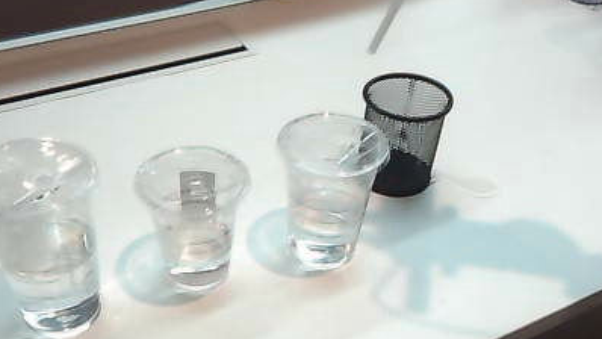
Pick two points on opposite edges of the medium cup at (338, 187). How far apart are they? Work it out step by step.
Physical size ~ 13.9 cm
Endpoints: (328, 113), (348, 260)
Size in pixels = sqrt((348 - 328)**2 + (260 - 113)**2) = 148 px
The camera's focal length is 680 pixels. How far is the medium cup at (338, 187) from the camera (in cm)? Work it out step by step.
Distance = focal length * physical size / size in pixels = 680 * 13.9 / 148 = 63.9 cm
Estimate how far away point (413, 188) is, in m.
0.733
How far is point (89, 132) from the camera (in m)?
0.811
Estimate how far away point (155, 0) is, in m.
1.005
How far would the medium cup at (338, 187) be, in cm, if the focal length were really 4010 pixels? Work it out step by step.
Distance = focal length * physical size / size in pixels = 4010 * 13.9 / 148 = 376.6 cm
